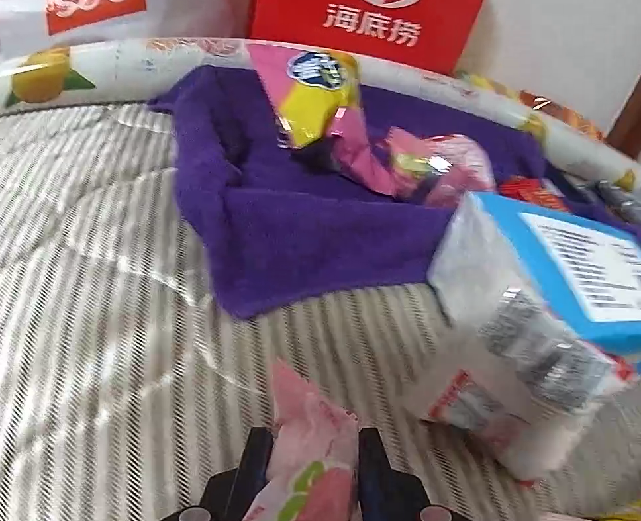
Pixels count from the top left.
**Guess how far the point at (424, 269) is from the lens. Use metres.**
0.206

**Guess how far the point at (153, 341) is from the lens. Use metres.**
0.146

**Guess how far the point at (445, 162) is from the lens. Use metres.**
0.215

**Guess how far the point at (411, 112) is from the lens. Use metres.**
0.359

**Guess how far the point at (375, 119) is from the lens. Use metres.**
0.347

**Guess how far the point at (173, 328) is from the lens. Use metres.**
0.154

